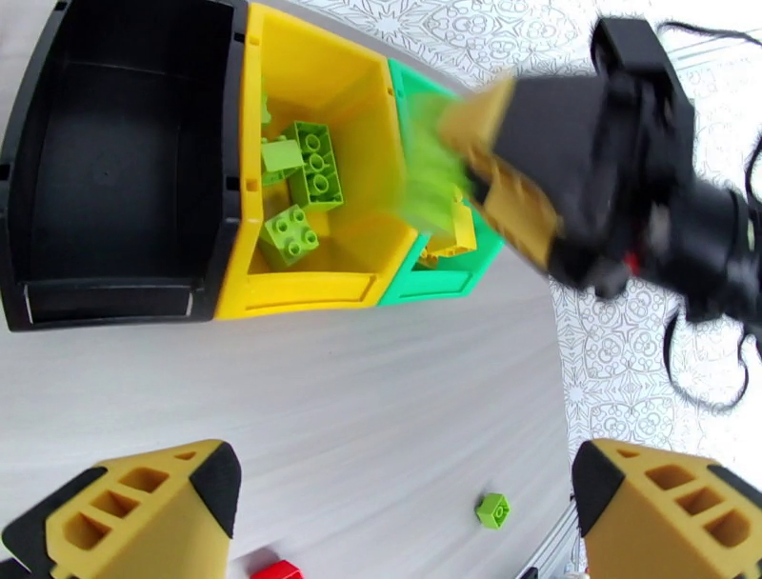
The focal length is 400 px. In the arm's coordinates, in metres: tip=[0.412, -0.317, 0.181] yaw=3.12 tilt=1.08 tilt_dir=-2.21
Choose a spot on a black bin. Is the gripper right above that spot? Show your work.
Black bin: pixel (113, 171)
Going straight down, the gripper lands at: (181, 426)
Error right in the image ≈ -0.072 m
Error up in the image ≈ 0.136 m
Image right, in the arm's axes = (cos(yaw), sin(yaw)) = (cos(3.12), sin(3.12)) = (-1.000, 0.022)
Image up, in the arm's axes = (-sin(yaw), cos(yaw)) = (-0.022, -1.000)
Move = error right * image right + error up * image up = -0.072 * (-1.000, 0.022) + 0.136 * (-0.022, -1.000) = (0.069, -0.138) m
New position = tip + move = (0.412, -0.317) + (0.069, -0.138) = (0.481, -0.455) m
Length of the move = sqrt(0.069^2 + (-0.138)^2) = 0.154 m
Lined up (within 0.02 m)? 0.154 >= 0.02, so no
